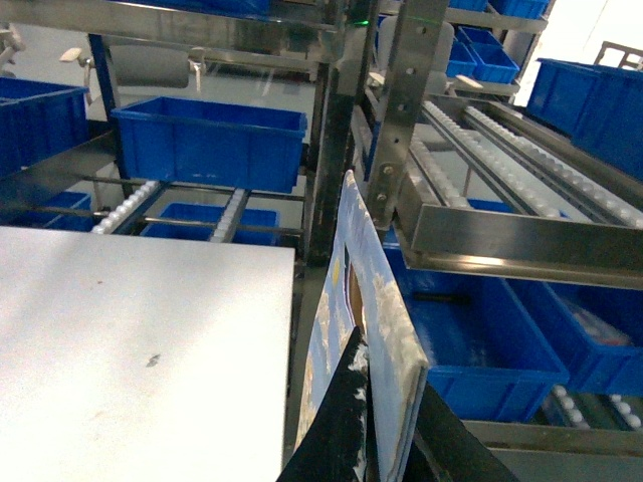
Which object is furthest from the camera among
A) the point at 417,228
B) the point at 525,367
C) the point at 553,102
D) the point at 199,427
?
the point at 553,102

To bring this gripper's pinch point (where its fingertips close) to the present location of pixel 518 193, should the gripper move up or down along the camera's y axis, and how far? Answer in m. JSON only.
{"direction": "up", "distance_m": 0.125}

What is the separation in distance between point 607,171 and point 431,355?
589 mm

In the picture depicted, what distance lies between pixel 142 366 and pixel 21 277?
253 mm

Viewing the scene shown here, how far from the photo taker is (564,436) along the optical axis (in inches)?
36.91

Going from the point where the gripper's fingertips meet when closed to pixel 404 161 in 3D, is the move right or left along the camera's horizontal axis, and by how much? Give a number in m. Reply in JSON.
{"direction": "right", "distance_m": 0.102}

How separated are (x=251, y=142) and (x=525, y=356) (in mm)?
853

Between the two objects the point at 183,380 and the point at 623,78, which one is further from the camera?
the point at 623,78

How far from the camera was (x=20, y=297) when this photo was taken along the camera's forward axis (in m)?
0.544

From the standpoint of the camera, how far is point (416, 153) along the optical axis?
85.5 cm

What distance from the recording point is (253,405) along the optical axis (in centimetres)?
46.3

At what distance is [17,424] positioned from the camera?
1.352ft

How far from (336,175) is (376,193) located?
8.3 centimetres

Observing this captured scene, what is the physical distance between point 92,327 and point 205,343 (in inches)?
5.81

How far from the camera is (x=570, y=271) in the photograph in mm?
603

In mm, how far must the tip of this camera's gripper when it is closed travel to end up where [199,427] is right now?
405

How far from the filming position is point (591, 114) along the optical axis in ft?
2.948

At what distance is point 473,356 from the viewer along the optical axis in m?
1.083

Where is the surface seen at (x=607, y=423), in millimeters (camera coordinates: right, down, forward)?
(702, 445, 1027)

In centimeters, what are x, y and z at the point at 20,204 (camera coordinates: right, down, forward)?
(-68.1, -10.0, 87.3)

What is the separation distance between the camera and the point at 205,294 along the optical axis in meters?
0.589

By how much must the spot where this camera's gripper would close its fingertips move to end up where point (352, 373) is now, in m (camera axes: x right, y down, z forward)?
(-0.005, 0.001, -0.024)

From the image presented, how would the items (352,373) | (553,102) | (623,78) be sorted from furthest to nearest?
(553,102)
(623,78)
(352,373)

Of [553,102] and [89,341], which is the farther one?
[553,102]

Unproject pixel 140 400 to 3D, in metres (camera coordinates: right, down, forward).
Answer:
(-0.215, 0.169, 0.449)

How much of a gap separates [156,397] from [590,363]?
963mm

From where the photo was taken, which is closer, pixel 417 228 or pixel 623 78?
pixel 417 228
